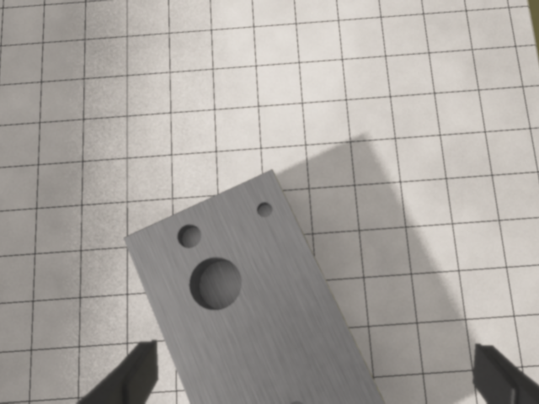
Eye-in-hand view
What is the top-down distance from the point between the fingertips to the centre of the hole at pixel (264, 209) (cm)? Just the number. 6.5
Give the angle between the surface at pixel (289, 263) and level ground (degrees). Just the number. 0
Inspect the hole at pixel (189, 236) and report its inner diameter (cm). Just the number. 1.2
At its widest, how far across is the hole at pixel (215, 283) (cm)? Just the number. 2.5
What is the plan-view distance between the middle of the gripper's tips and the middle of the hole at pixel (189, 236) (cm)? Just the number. 7.6
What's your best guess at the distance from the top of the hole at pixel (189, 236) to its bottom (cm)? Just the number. 1.0
